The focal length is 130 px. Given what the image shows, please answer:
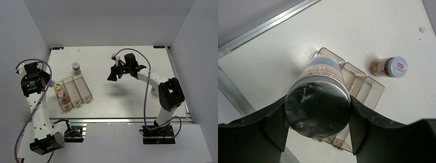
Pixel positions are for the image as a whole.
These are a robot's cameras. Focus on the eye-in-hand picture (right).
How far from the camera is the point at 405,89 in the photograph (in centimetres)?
51.5

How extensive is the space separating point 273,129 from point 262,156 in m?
0.018

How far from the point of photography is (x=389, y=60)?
391mm

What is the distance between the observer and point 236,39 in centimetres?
36.8

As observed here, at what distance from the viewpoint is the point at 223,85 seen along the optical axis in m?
0.347

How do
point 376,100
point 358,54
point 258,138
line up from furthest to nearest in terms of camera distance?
point 376,100
point 358,54
point 258,138

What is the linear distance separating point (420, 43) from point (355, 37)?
0.941 ft

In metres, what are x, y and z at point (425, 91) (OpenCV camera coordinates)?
(0.418, 0.038, 0.546)

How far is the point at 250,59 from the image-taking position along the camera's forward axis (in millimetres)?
360

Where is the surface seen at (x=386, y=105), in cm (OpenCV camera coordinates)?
(23.1, 8.6, 49.6)

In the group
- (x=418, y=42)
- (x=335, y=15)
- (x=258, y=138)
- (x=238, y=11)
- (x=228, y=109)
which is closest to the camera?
(x=258, y=138)

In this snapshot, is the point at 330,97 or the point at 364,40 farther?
the point at 364,40

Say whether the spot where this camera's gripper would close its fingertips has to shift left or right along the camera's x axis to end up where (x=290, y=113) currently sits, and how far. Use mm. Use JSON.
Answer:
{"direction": "left", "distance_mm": 23}

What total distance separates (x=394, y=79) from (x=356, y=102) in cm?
44.9

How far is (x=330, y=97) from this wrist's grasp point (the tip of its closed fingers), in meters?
0.044

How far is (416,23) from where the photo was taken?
19.90 inches

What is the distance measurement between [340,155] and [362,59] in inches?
13.40

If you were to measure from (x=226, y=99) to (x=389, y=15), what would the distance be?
1.896 ft

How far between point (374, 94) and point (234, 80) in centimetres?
44.1

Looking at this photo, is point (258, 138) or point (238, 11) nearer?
point (258, 138)

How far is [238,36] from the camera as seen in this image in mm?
370

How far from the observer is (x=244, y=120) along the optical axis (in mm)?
77

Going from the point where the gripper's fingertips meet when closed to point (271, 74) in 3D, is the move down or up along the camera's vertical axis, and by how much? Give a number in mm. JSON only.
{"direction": "up", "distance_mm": 41}

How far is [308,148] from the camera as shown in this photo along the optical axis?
0.426 m

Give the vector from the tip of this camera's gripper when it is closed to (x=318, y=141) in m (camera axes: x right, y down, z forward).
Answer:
(-0.012, 0.174, 0.279)

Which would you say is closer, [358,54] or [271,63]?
[271,63]

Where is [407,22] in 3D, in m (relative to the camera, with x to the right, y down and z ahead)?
(0.312, -0.225, 0.495)
